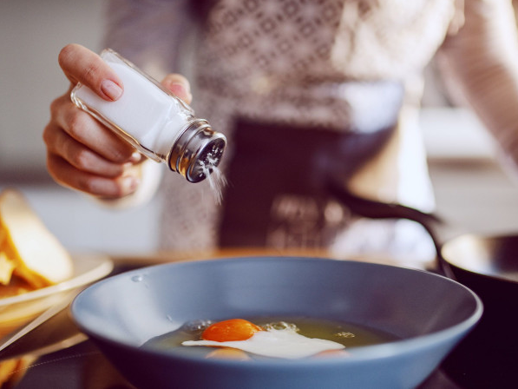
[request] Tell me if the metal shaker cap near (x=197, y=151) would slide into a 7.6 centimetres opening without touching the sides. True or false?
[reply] True.
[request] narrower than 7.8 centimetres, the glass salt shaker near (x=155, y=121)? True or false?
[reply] True.
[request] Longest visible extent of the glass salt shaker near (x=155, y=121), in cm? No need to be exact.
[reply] 10 centimetres.
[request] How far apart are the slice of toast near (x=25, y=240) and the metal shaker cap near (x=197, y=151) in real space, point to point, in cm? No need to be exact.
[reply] 20 centimetres.
